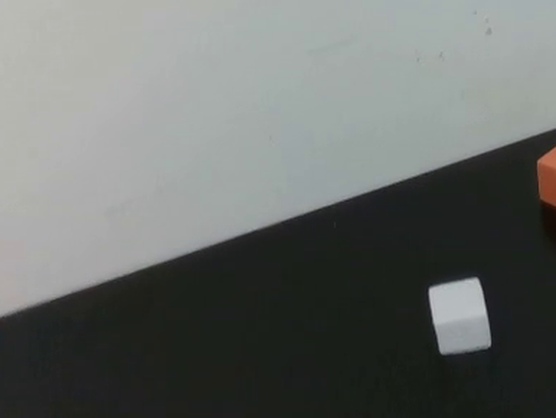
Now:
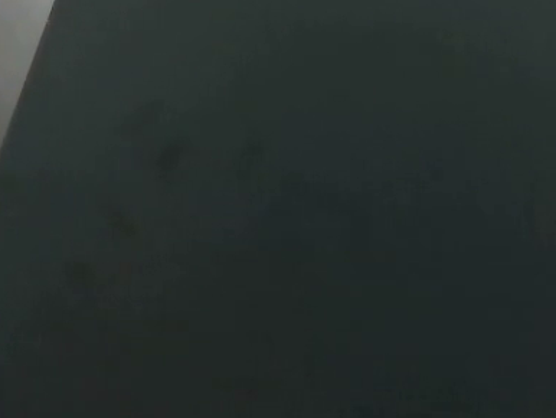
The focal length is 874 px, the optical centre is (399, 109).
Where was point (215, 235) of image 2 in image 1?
out of view
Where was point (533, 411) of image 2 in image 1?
out of view
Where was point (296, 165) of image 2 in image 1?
out of view
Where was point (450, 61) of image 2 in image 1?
[319, 375]
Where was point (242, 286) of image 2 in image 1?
out of view
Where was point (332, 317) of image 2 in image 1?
out of view
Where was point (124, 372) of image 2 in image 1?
out of view
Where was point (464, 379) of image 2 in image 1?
out of view
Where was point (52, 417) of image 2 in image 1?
out of view
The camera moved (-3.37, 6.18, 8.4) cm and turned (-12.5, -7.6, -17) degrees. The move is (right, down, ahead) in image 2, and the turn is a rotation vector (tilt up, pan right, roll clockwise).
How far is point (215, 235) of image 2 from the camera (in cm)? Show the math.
Same point in image 1: out of view, so can't triangulate
Depth ≈ 39.6 cm
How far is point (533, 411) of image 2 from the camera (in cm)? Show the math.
Same point in image 1: out of view, so can't triangulate
Depth ≈ 33.1 cm
